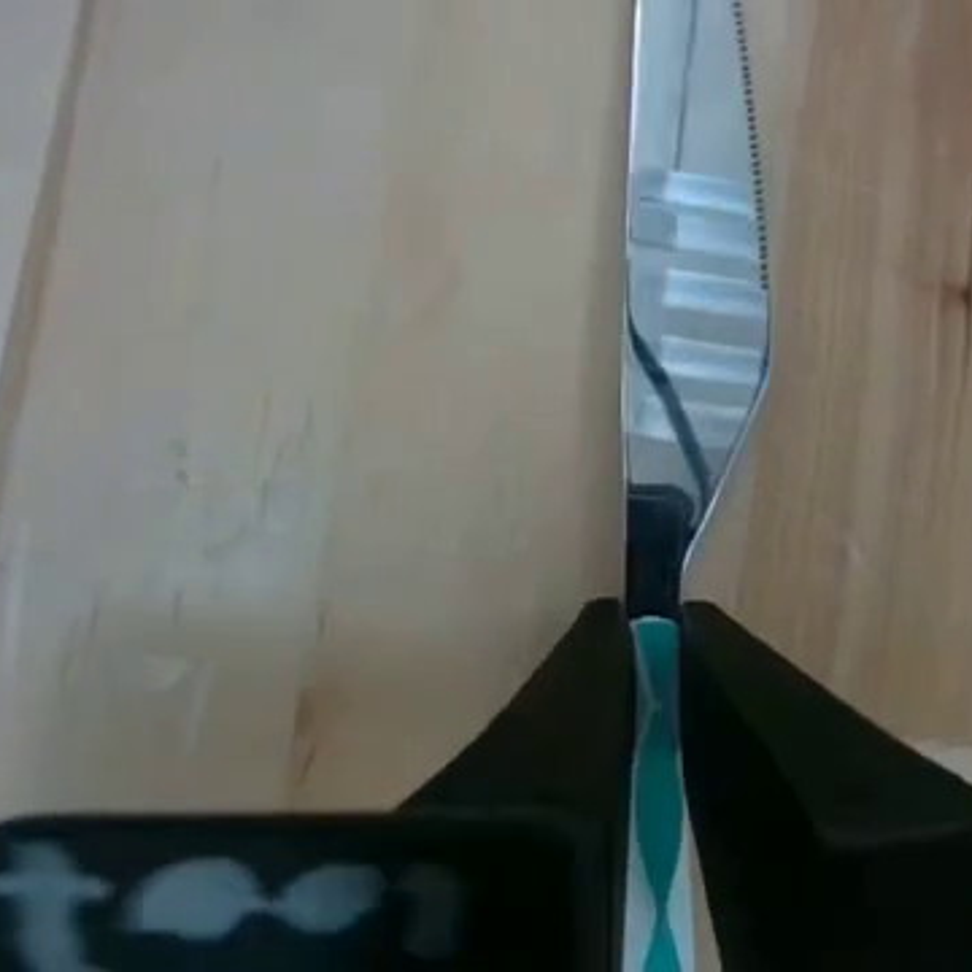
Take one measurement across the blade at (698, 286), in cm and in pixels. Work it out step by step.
True span ~ 1.6 cm
Edges: (627, 286), (765, 286)
Span in pixels = 765 - 627 = 138 px
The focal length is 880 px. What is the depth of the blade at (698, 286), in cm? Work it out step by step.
Depth = focal length * true span / span in pixels = 880 * 1.6 / 138 = 10.2 cm
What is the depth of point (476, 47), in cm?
9.3
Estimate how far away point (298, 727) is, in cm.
9.2
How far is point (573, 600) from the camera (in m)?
0.096
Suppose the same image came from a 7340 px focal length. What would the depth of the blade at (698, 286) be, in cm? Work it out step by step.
Depth = focal length * true span / span in pixels = 7340 * 1.6 / 138 = 85.1 cm
